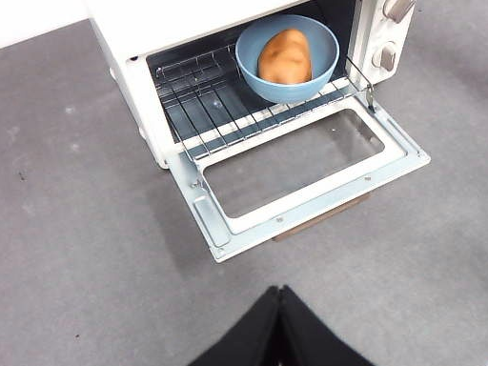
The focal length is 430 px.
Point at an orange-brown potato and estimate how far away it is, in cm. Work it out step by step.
Pixel: (285, 64)
Edge pixels: (259, 56), (309, 56)
Span in the image = 309 - 259 = 50 px
Real span ≈ 6.1 cm
Depth = focal length · real span / span in the image = 430 · 6.1 / 50 = 52.5 cm
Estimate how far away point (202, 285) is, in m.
0.50
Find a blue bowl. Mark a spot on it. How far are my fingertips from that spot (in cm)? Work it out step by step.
Where the fingertips would meet: pixel (282, 317), depth ≈ 12.3 cm
Blue bowl: pixel (255, 36), depth ≈ 54.5 cm
Ahead = object depth - fingertip depth = 54.5 - 12.3 = 42.2 cm
Right of the fingertips ≈ -3.0 cm
Down from the fingertips ≈ -25.1 cm
Distance = √(ahead² + right² + down²) = √(42.2² + (-3.0)² + (-25.1)²) = 49.2 cm
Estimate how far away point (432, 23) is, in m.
0.73
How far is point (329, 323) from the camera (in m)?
0.48
